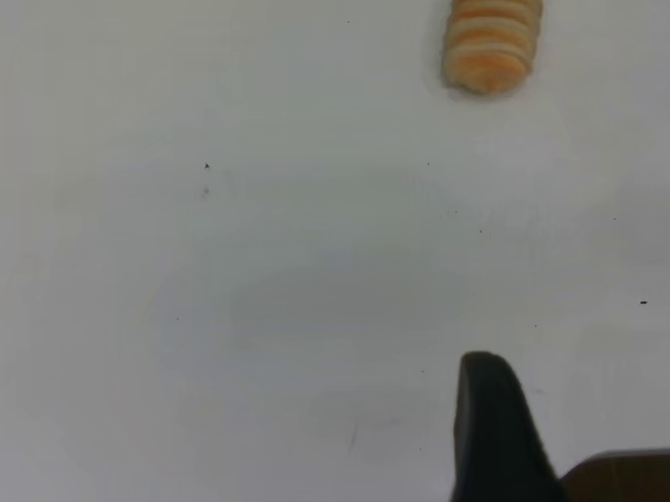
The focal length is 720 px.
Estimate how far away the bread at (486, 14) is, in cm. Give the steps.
Physical span ≈ 6.3 cm
Edges: (452, 9), (540, 24)
Span in pixels = √((540 - 452)² + (24 - 9)²) = 89 px
Distance from the camera = focal length × physical span / span in pixels = 720 × 6.3 / 89 = 51.0 cm
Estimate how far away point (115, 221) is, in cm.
49.1
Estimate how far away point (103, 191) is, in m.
0.502
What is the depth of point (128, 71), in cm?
55.0
